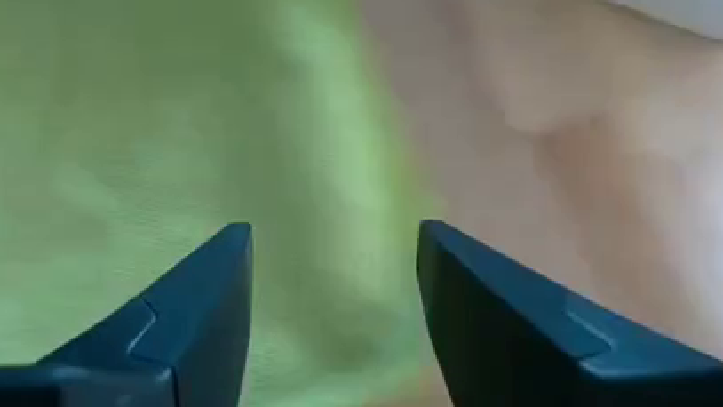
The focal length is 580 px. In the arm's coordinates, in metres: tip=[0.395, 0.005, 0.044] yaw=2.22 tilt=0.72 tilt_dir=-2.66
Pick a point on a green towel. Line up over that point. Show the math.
Green towel: pixel (86, 89)
Going straight down, the gripper lands at: (299, 281)
Gap right in the image ≈ -0.061 m
Gap up in the image ≈ 0.052 m
Image right, in the arm's axes = (cos(yaw), sin(yaw)) = (cos(2.22), sin(2.22)) = (-0.605, 0.797)
Image up, in the arm's axes = (-sin(yaw), cos(yaw)) = (-0.797, -0.605)
Move = gap right × image right + gap up × image up = -0.061 × (-0.605, 0.797) + 0.052 × (-0.797, -0.605) = (-0.005, -0.080) m
Target = tip + move = (0.395, 0.005) + (-0.005, -0.080) = (0.390, -0.075) m
Length of the move = √((-0.005)² + (-0.080)²) = 0.080 m
Lined up before moving (within 0.02 m)? 0.080 ≥ 0.02, so no
